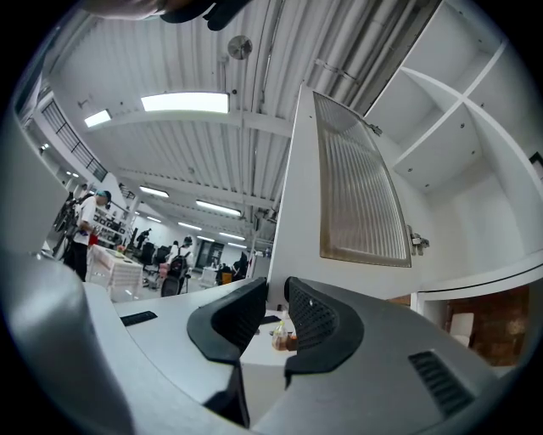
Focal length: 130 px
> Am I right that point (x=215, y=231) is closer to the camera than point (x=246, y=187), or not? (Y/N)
N.
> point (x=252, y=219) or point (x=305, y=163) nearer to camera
Point (x=305, y=163).
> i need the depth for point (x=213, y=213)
4.17 metres.
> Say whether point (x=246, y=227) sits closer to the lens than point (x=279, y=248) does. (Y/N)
N.
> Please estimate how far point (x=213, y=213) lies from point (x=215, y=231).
0.66 metres.
